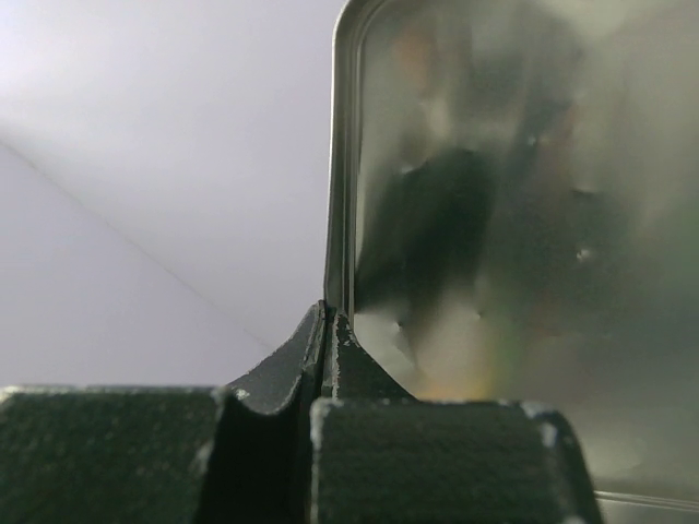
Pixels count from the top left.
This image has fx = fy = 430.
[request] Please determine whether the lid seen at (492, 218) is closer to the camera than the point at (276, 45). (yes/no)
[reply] yes
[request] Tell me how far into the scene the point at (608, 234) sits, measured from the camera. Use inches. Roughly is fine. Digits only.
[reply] 6
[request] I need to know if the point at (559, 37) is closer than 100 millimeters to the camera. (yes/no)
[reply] no
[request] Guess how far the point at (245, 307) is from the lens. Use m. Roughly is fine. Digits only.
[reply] 0.81
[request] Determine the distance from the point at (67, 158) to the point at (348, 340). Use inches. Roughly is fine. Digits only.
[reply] 29
